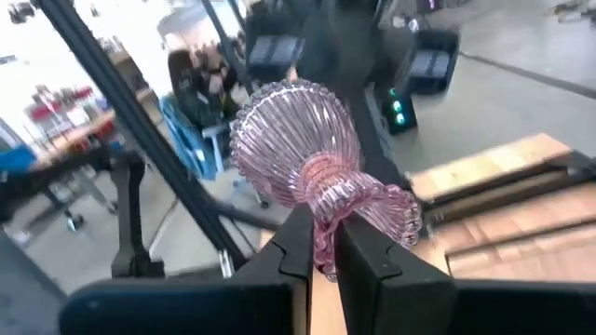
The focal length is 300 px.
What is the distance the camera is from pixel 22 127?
410.5cm

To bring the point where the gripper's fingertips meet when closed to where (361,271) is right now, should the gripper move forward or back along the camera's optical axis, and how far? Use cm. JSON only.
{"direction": "back", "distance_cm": 3.8}

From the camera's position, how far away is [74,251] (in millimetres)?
3220

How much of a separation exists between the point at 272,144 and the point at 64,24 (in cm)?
49.0

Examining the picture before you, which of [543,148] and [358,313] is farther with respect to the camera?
[543,148]

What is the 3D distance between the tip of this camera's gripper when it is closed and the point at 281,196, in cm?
3.3

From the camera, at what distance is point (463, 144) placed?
7.375 ft

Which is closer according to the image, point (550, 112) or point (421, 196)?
point (421, 196)

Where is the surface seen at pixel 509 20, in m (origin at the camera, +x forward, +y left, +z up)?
(3.829, -2.722, 1.869)

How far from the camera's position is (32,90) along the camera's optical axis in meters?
4.20

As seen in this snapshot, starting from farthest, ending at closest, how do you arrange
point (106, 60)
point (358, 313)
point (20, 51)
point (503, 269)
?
point (20, 51), point (106, 60), point (503, 269), point (358, 313)

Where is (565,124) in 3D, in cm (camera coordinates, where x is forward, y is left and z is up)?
(198.0, -177.6, 27.8)

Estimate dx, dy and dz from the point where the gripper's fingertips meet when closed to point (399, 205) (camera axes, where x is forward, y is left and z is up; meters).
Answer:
(0.001, -0.027, 0.004)

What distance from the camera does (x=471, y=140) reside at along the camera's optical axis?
2248mm

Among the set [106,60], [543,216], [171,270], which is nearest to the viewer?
[106,60]

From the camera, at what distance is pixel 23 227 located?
3483 millimetres

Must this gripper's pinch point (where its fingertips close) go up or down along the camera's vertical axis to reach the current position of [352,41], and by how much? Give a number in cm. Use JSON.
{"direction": "up", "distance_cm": 11.5}

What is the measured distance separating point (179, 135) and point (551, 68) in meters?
3.10

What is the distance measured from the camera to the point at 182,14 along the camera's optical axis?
3.75 metres

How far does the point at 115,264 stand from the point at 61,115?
482.9cm

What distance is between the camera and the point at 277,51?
0.796 ft

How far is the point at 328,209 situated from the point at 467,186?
659 millimetres

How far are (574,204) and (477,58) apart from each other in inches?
135.77

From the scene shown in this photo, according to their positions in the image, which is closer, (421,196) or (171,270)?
(421,196)

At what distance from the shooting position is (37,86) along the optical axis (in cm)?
424.1

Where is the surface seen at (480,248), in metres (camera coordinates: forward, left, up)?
(0.535, -0.328, -0.147)

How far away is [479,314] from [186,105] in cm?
211.0
